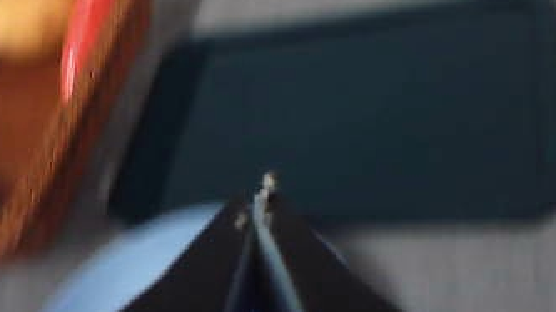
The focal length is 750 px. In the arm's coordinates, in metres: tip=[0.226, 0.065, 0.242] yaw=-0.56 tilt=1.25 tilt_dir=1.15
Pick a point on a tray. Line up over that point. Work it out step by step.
Tray: pixel (376, 105)
Going straight down, the gripper lands: below the picture
Error right in the picture ≈ -0.008 m
Error up in the picture ≈ 0.236 m
Picture right, in the arm's axes = (cos(yaw), sin(yaw)) = (cos(-0.56), sin(-0.56)) = (0.847, -0.531)
Picture up, in the arm's axes = (-sin(yaw), cos(yaw)) = (0.531, 0.847)
Move = error right · picture right + error up · picture up = -0.008 · (0.847, -0.531) + 0.236 · (0.531, 0.847) = (0.119, 0.204) m
Goal = tip + move = (0.226, 0.065) + (0.119, 0.204) = (0.345, 0.269) m
Distance to move = √(0.119² + 0.204²) = 0.236 m
Lined up to begin with (within 0.02 m)? 0.236 ≥ 0.02, so no
